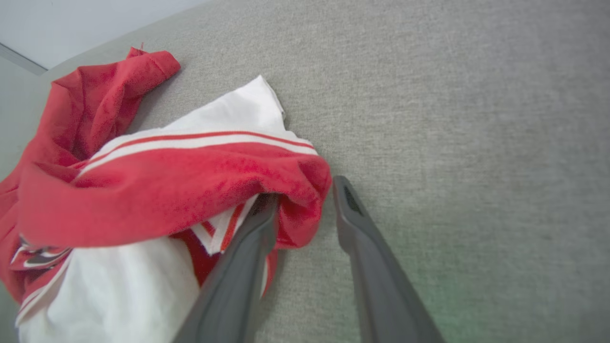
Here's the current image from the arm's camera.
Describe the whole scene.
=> A bunched-up red and white cloth with striped trim lies on the left side of a plain grey surface. Two dark gripper fingers come in from the bottom edge, with their tips close to the cloth. The right side of the surface is empty, and a paler area is visible in the top left corner.
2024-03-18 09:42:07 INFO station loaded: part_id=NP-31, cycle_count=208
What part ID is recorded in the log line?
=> NP-31
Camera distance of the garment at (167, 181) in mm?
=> 91
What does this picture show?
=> It shows a crumpled red and white piece of fabric on a grey surface, with two dark gripper fingers reaching in beside it.
